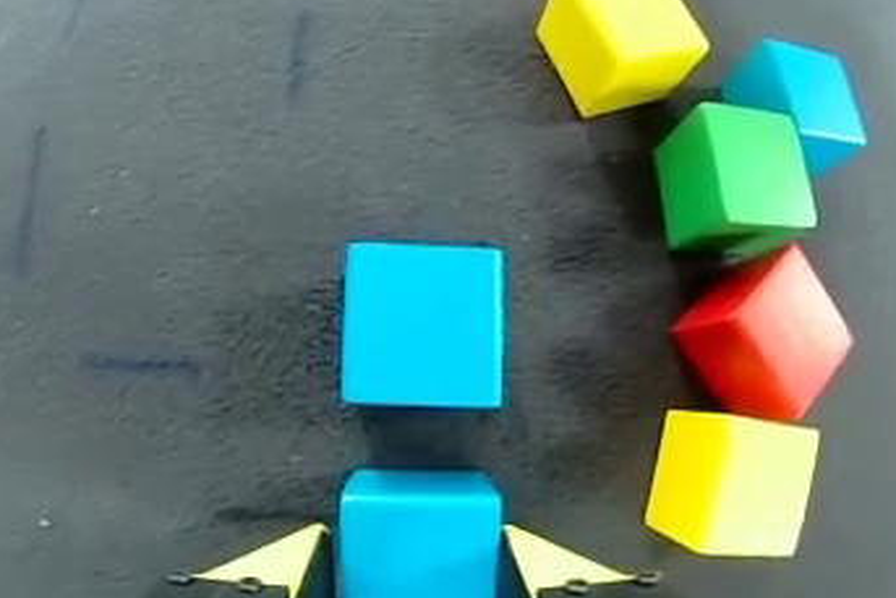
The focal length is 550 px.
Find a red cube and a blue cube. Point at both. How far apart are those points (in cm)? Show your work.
Red cube: at (766, 340), depth ≈ 10.3 cm
Blue cube: at (424, 301), depth ≈ 10.3 cm
Gap in the image plane ≈ 7.6 cm
Depth gap = 10.3 − 10.3 = 0.0 cm
Straight-line distance = √(gap in the image plane² + depth gap²) = √(7.6² + 0.0²) = 7.6 cm
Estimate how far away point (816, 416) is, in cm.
13.1
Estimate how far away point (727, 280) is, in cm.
12.6
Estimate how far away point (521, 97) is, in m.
0.139
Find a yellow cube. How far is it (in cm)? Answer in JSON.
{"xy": [732, 476], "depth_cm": 9.9}
